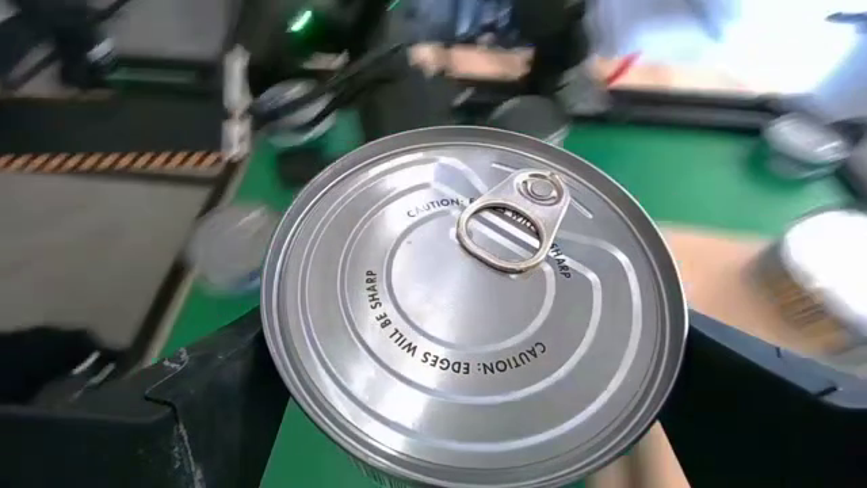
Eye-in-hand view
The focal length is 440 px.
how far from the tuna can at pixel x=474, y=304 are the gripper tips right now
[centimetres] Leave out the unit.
2.6

